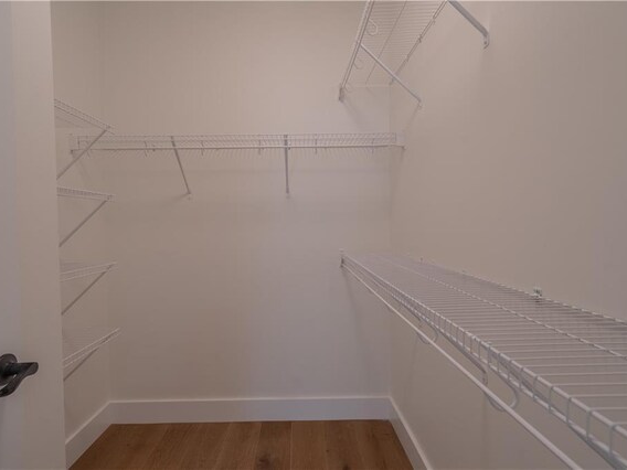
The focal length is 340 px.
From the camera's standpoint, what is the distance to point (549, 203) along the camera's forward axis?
88 centimetres

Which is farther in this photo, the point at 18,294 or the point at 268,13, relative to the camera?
the point at 268,13

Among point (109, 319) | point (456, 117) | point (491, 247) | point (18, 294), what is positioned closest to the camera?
point (18, 294)

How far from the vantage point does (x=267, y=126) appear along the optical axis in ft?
7.00

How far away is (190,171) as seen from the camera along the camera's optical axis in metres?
2.12

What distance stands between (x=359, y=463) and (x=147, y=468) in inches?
43.7

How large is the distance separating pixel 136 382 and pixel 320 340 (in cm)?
121

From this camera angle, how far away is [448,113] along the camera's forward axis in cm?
140

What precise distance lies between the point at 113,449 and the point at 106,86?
7.11 ft

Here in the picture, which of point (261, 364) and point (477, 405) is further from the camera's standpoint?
point (261, 364)

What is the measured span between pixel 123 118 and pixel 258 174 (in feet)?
3.03

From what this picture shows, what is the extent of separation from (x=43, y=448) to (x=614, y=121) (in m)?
1.45

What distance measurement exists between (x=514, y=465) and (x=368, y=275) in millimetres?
760

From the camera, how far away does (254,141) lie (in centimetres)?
211

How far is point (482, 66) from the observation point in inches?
45.3

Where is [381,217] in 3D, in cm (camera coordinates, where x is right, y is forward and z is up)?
(44, 220, 11)

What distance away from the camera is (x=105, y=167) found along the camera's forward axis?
6.82 feet

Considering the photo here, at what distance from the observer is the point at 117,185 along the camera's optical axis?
6.86ft

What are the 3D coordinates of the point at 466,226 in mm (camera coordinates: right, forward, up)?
(569, 1273, 31)

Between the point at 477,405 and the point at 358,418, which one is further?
the point at 358,418

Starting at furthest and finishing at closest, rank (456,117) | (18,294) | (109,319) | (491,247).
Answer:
(109,319), (456,117), (491,247), (18,294)

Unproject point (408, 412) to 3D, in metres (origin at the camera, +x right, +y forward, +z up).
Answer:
(0.52, 1.86, -0.97)

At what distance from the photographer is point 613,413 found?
1.97 ft
